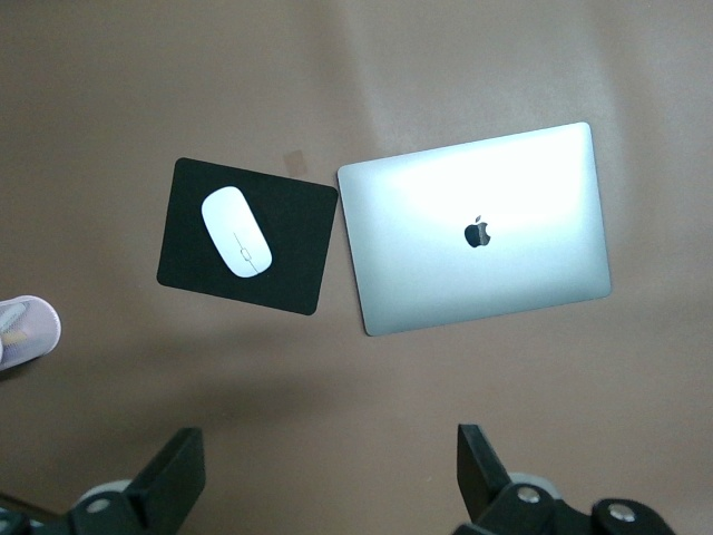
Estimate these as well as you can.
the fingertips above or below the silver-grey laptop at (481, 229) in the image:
below
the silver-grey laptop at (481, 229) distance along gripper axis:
36.5 cm
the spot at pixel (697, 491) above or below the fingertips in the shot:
below
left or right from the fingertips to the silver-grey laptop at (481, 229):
right
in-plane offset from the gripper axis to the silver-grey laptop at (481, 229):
right: 15.7 cm / up: 8.3 cm
